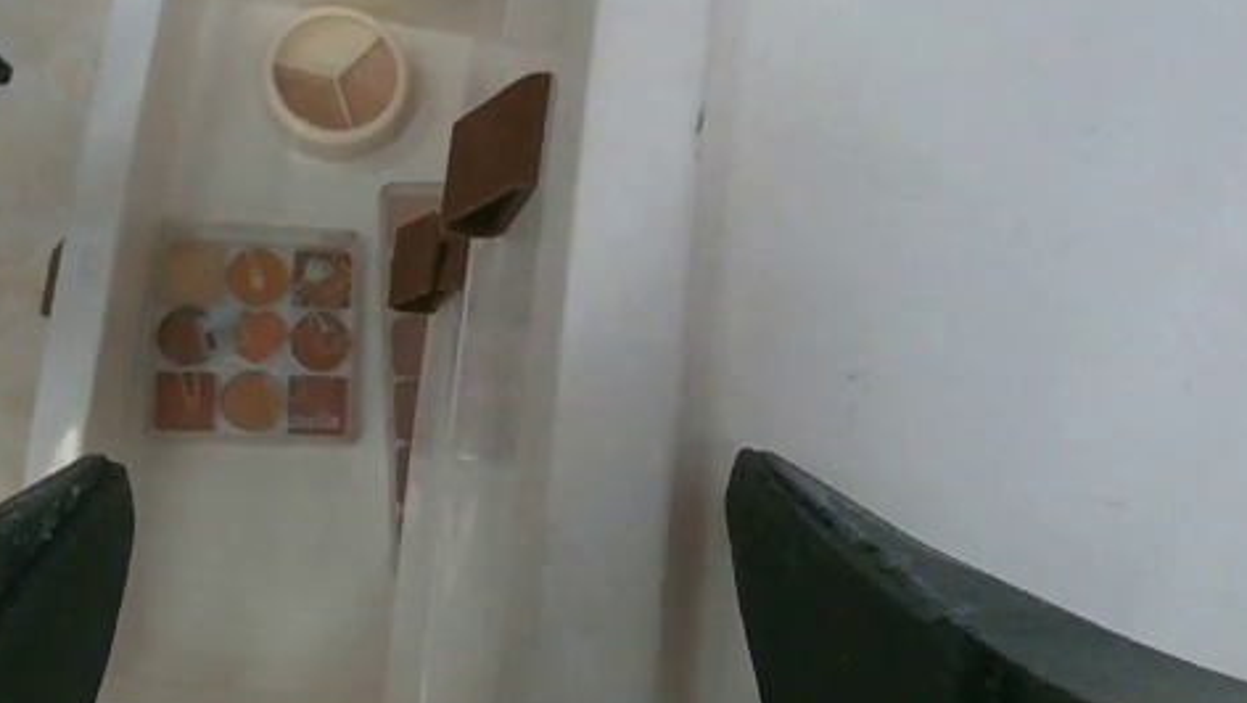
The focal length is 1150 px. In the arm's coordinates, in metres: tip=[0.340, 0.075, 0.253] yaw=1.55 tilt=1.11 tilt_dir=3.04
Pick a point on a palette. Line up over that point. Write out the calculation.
Palette: at (249, 318)
Where the gripper would land: (322, 544)
Gap right in the image: about -0.026 m
Gap up in the image: about 0.070 m
Image right, in the arm's axes = (cos(yaw), sin(yaw)) = (cos(1.55), sin(1.55)) = (0.021, 1.000)
Image up, in the arm's axes = (-sin(yaw), cos(yaw)) = (-1.000, 0.021)
Move = gap right * image right + gap up * image up = -0.026 * (0.021, 1.000) + 0.070 * (-1.000, 0.021) = (-0.071, -0.025) m
New position = tip + move = (0.340, 0.075) + (-0.071, -0.025) = (0.269, 0.050) m
Distance to move = sqrt((-0.071)^2 + (-0.025)^2) = 0.075 m
Already lined up (within 0.02 m)? 0.075 >= 0.02, so no
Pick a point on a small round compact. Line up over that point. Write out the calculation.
Small round compact: at (336, 75)
Where the gripper would land: (322, 544)
Gap right in the image: about -0.001 m
Gap up in the image: about 0.152 m
Image right, in the arm's axes = (cos(yaw), sin(yaw)) = (cos(1.55), sin(1.55)) = (0.021, 1.000)
Image up, in the arm's axes = (-sin(yaw), cos(yaw)) = (-1.000, 0.021)
Move = gap right * image right + gap up * image up = -0.001 * (0.021, 1.000) + 0.152 * (-1.000, 0.021) = (-0.152, 0.002) m
New position = tip + move = (0.340, 0.075) + (-0.152, 0.002) = (0.188, 0.077) m
Distance to move = sqrt((-0.152)^2 + 0.002^2) = 0.152 m
Already lined up (within 0.02 m)? 0.152 >= 0.02, so no
